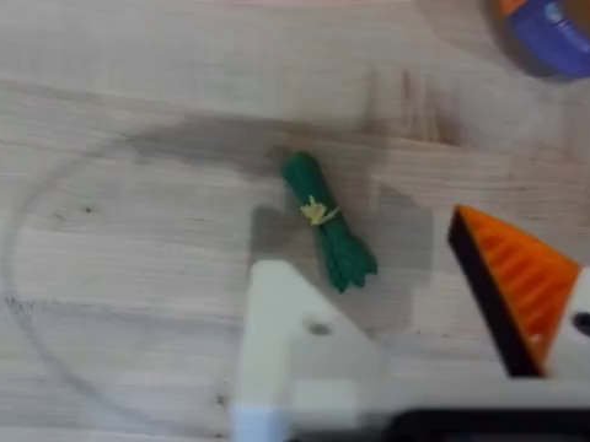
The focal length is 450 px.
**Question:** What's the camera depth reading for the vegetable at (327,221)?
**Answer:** 0.308 m

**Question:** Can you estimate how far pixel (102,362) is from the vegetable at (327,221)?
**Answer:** 0.184 m

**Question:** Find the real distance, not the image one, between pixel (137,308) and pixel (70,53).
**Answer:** 0.179 m

